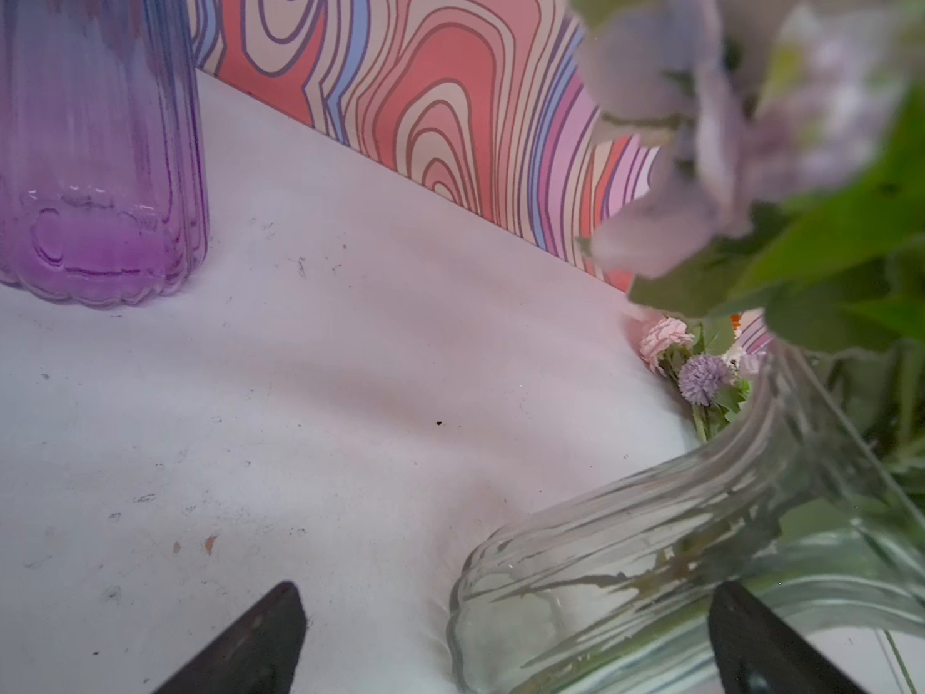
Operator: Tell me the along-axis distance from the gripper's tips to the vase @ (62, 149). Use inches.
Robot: 5.1 in
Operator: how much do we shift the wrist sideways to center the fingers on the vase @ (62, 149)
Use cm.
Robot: Left: 18.1 cm
